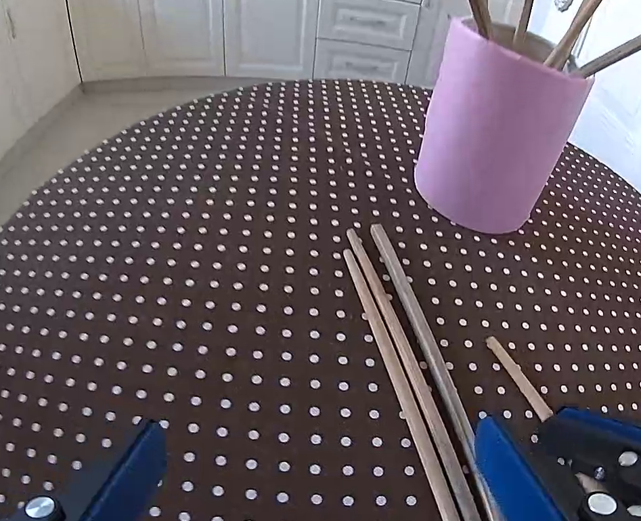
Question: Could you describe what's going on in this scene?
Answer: A dark brown dotted table holds several loose wooden sticks and a pinkish-purple cup with more sticks standing in it. Blue and black gripper fingers reach in from the bottom corners, with one stick near the right-hand finger. Pale cabinets with doors and drawers line the background.

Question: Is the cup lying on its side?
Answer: No, the cup is standing upright.

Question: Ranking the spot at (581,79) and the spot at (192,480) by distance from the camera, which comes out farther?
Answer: the spot at (581,79)

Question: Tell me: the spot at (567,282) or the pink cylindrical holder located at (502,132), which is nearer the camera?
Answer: the pink cylindrical holder located at (502,132)

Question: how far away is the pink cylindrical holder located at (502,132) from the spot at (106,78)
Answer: 209.0 cm

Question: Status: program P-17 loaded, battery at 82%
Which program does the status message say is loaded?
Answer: P-17

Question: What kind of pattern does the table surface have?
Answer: Small white polka dots

